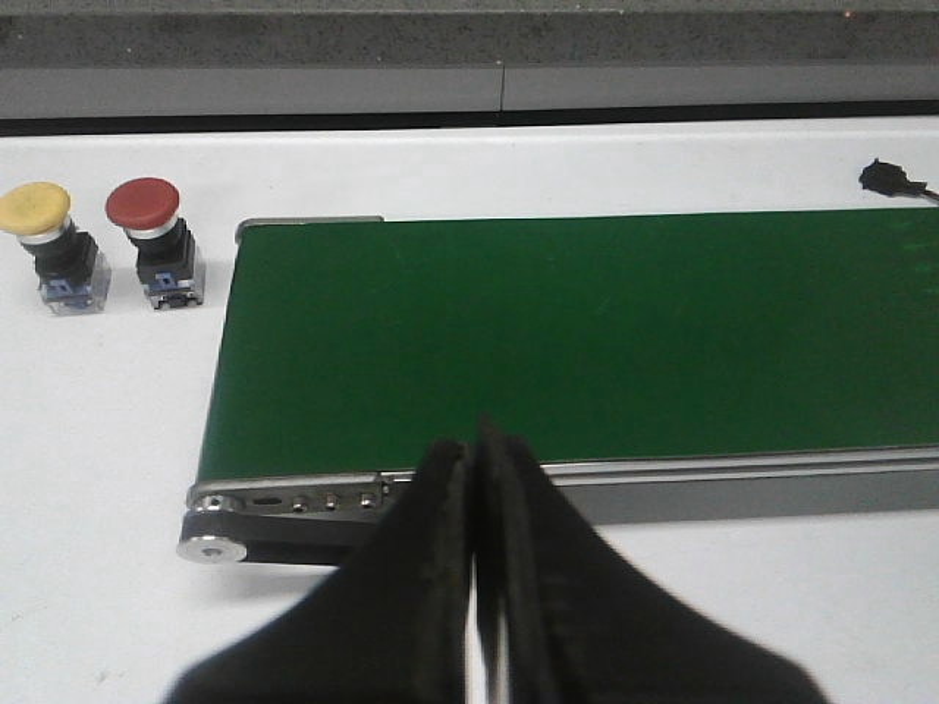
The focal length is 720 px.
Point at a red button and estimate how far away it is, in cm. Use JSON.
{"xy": [141, 204], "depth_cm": 39.3}
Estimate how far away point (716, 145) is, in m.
0.558
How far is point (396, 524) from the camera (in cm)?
8.9
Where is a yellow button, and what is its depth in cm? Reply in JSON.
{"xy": [34, 209], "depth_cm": 38.8}
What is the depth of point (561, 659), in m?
0.062
